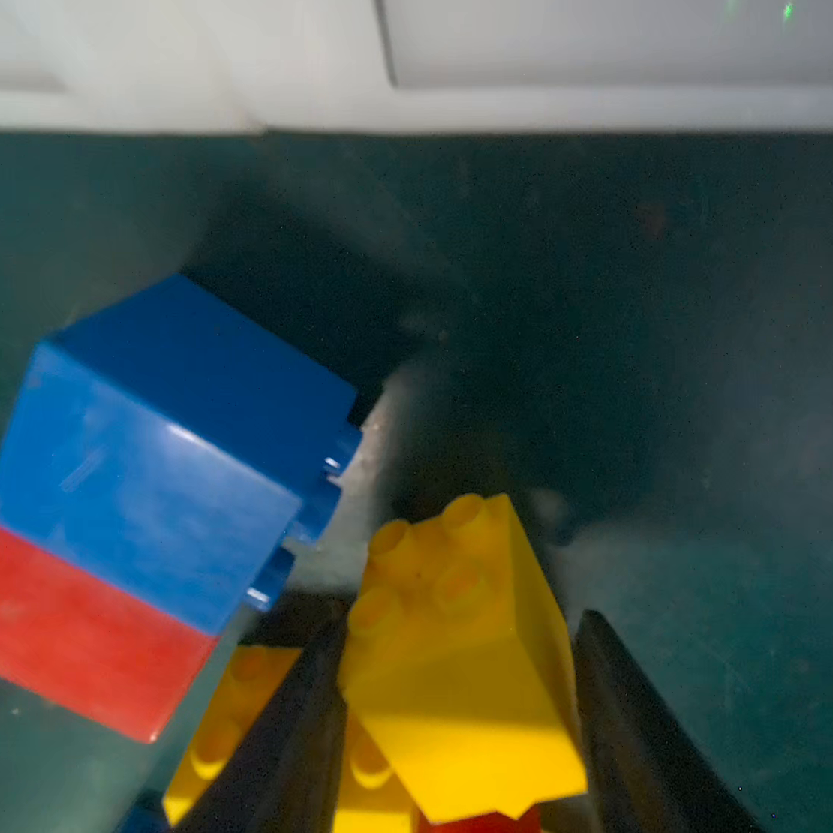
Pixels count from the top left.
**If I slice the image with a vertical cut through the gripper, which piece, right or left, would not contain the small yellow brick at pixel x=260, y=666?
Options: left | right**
right

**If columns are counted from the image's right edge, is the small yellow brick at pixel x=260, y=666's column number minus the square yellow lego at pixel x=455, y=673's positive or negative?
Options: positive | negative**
positive

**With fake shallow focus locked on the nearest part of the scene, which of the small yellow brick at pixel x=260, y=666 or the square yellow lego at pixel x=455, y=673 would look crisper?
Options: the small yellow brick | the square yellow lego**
the square yellow lego

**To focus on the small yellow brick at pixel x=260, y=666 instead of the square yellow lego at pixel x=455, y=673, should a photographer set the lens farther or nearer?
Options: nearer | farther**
farther

